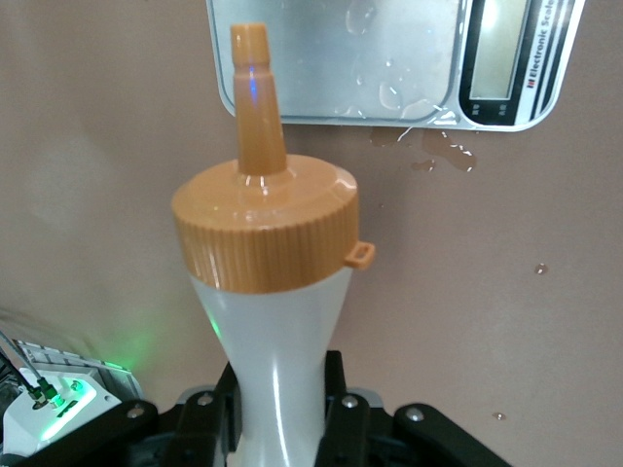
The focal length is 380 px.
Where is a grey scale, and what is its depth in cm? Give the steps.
Location: (389, 58)
Edge pixels: (215, 66), (567, 66)
Size in pixels = 567 − 215 = 352 px
Actual size ≈ 20.2 cm
Distance from the camera = focal length × actual size ÷ size in pixels = 380 × 20.2 ÷ 352 = 21.8 cm
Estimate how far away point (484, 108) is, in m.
0.22
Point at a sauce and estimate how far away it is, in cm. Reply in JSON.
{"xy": [277, 311], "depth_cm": 9.6}
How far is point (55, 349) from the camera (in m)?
0.56
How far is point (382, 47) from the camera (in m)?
0.21
